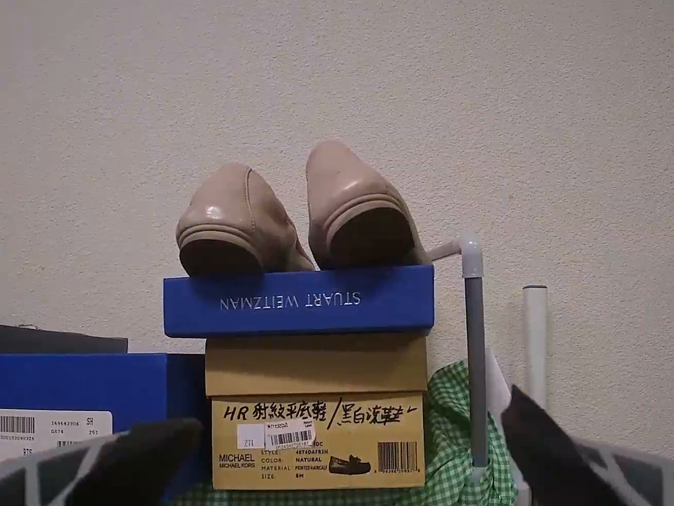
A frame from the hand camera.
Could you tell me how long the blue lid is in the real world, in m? I'd guess 0.167 m.
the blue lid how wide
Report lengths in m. Looks like 0.036 m.
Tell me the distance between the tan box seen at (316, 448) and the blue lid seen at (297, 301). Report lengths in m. Approximately 0.100 m.
